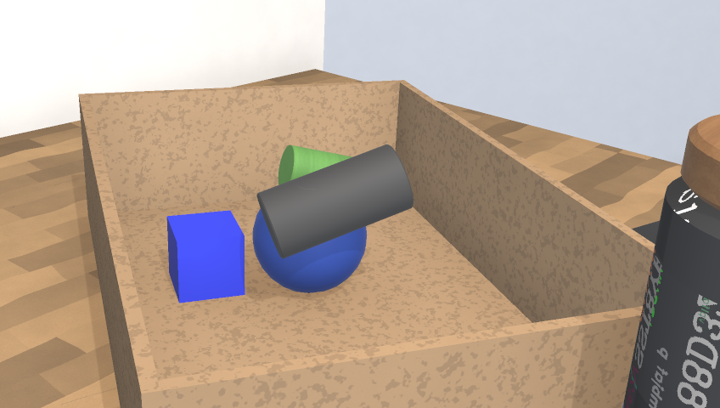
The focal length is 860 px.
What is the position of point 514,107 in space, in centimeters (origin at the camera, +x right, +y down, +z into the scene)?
(55.3, -34.6, 308.4)

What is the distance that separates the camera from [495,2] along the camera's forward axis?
2936 mm

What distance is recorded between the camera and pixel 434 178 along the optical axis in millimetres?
510

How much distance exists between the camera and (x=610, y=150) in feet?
2.230

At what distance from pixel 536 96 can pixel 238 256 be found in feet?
9.094

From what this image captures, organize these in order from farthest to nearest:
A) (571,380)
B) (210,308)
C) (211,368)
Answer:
(210,308) > (211,368) > (571,380)

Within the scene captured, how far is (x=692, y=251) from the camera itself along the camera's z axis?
8.87 inches

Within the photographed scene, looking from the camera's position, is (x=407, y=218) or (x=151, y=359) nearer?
(x=151, y=359)

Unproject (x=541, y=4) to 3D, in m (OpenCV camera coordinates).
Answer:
(0.622, -0.683, 2.947)

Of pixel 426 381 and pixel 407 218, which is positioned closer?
pixel 426 381

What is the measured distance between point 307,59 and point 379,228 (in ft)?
1.303

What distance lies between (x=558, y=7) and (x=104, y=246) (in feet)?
9.212

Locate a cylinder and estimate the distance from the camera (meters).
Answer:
(335, 200), 0.374 meters

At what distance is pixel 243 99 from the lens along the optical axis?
0.515 meters

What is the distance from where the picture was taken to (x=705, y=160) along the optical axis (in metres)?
0.223

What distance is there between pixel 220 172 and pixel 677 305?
0.345 m

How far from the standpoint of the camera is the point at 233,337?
0.391m

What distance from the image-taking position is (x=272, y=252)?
1.337 ft
